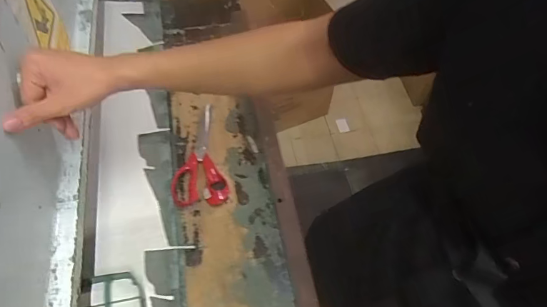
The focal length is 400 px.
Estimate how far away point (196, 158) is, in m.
0.642
